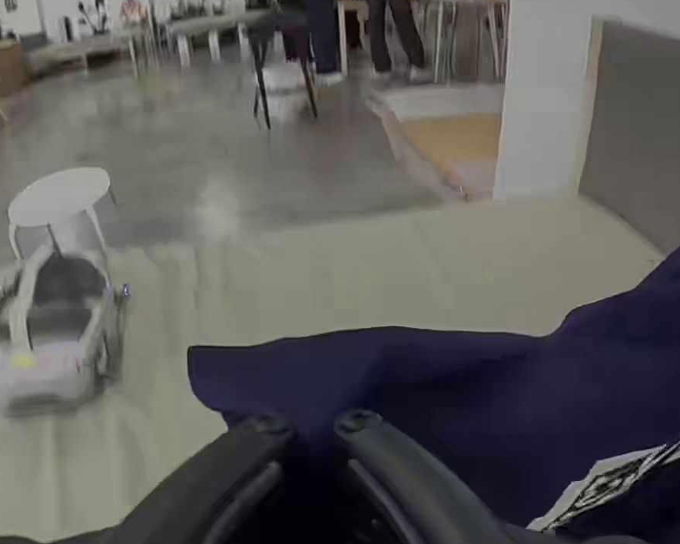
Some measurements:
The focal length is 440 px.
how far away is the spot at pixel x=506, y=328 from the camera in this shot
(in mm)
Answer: 559
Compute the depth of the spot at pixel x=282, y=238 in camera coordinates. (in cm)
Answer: 75.4
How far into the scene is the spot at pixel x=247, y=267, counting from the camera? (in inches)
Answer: 27.2
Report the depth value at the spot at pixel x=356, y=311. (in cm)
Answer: 60.1
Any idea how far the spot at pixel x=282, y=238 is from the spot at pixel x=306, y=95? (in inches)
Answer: 89.0
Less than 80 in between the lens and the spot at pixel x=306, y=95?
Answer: no
